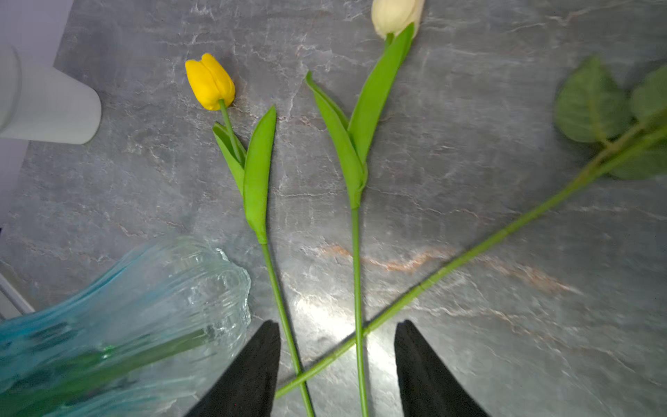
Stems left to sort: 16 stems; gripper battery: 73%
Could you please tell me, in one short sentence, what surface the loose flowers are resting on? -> The loose flowers are resting on a grey, marble-patterned surface.
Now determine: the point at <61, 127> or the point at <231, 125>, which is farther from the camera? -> The point at <61, 127>
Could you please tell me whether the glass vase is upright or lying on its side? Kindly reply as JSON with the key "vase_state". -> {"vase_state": "lying on its side"}
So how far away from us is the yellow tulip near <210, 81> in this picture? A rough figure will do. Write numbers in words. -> Two hundred millimetres
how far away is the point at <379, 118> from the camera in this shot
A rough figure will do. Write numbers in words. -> One hundred eighty-six millimetres
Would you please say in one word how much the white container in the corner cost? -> Unknown
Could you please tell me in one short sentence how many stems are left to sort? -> There are 16 stems left to sort.
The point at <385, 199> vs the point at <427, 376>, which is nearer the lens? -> The point at <427, 376>
